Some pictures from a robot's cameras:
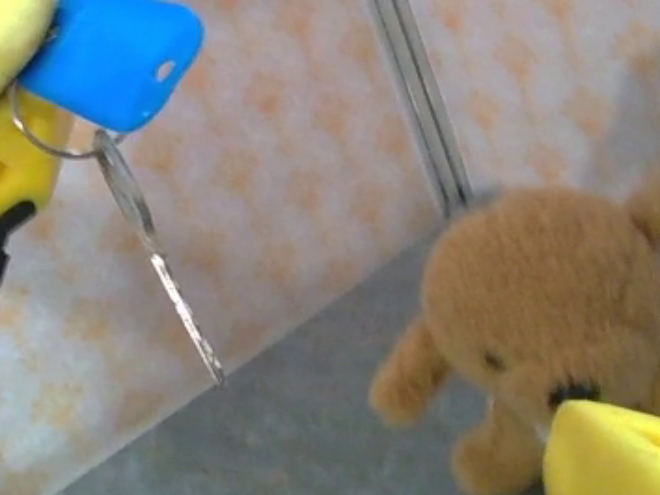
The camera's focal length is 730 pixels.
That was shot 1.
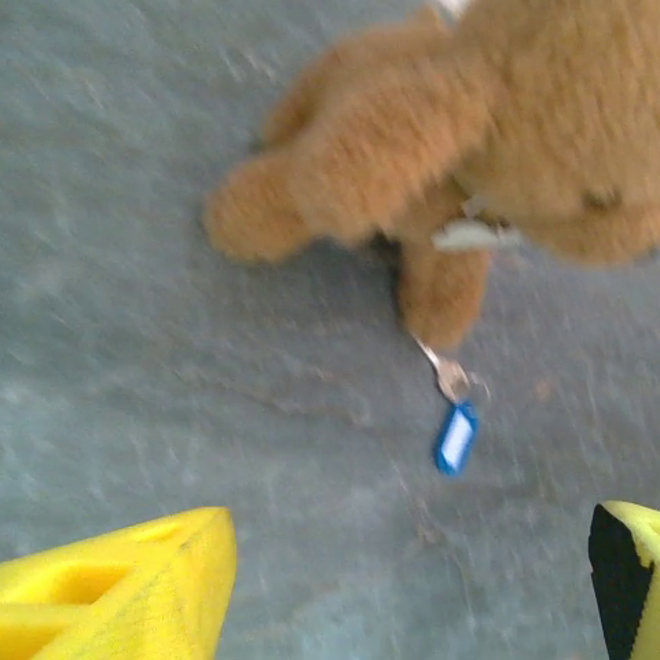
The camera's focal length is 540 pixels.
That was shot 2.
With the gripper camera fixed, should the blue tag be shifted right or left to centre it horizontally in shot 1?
Right.
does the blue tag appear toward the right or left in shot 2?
Right.
